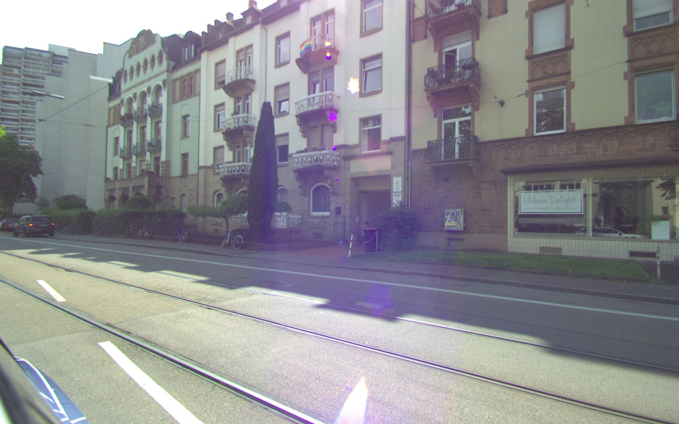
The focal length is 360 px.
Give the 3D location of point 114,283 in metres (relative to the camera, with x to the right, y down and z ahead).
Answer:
(-5.20, 1.60, 8.27)

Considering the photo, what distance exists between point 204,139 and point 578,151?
26.7 metres

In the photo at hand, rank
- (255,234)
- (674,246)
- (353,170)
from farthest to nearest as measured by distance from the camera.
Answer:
(353,170)
(255,234)
(674,246)

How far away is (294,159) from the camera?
966 inches

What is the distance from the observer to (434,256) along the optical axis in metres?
13.2

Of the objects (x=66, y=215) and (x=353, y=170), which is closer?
(x=353, y=170)

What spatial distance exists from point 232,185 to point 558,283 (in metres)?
23.5

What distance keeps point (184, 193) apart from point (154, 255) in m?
18.6

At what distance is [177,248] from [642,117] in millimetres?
21152

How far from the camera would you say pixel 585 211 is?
14661 mm

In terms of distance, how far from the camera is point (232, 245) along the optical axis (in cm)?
1776

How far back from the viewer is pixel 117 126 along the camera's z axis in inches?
1634

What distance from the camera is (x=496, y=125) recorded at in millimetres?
16756

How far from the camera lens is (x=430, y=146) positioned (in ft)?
58.7

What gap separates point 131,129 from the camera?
38.5 metres

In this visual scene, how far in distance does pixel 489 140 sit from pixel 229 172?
1792 centimetres

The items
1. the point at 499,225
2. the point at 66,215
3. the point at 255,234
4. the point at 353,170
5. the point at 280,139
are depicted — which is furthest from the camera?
the point at 66,215

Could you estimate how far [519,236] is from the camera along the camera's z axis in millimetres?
16002

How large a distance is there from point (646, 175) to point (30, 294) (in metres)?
18.9

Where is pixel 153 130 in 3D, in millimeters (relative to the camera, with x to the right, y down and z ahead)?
(-18490, -7924, 35581)

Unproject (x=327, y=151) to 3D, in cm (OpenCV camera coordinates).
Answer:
(-71, -344, 2103)

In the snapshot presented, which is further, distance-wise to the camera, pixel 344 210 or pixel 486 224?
pixel 344 210

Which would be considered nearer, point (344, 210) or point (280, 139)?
point (344, 210)
